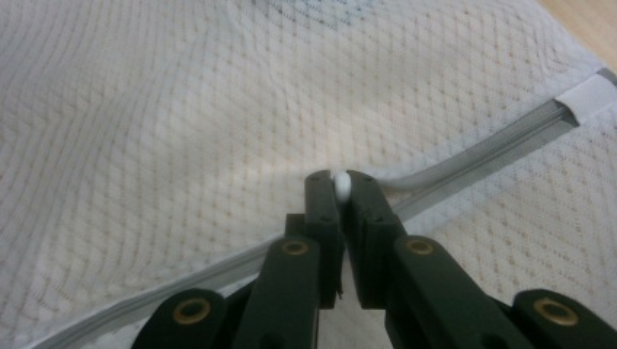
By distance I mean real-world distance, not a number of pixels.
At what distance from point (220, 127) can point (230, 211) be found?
0.04 m

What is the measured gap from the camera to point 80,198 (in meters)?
0.14

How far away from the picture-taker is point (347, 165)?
139 mm

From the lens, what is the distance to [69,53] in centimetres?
16.0

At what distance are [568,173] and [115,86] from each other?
210mm

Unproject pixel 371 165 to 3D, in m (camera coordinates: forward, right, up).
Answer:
(0.139, 0.028, 0.004)

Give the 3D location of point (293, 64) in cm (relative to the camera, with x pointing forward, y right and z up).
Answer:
(14.9, -0.7, 5.2)

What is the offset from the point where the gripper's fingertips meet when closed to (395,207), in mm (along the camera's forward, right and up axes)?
(17, 27, -7)

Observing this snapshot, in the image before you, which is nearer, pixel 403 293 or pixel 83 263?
pixel 403 293

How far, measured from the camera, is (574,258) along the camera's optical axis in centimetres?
12.5

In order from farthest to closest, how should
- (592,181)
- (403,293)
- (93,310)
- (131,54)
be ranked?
(131,54) → (592,181) → (93,310) → (403,293)

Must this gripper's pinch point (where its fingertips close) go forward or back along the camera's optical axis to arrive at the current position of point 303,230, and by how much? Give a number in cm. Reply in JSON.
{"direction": "back", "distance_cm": 3.4}

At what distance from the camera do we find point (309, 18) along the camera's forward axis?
0.499 ft

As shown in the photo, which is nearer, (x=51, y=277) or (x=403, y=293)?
(x=403, y=293)

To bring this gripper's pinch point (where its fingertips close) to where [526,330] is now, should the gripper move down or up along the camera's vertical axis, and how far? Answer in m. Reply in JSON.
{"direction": "down", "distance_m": 0.020}

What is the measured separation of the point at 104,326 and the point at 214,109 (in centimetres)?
9.3

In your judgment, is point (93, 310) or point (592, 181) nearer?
point (93, 310)

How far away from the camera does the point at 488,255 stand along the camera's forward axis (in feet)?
0.42

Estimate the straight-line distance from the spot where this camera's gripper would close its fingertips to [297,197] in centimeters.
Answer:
2.4

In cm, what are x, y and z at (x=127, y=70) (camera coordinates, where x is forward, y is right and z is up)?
(15.5, -8.9, 5.1)

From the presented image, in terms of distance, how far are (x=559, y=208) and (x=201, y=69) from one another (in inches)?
6.66

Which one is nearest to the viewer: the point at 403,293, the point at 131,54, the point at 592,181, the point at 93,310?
the point at 403,293

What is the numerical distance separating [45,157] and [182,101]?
0.221ft

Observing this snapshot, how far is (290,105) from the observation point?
146mm

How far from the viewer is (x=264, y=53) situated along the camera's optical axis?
0.15 meters

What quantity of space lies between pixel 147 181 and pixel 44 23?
0.364 feet

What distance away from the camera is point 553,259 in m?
0.13
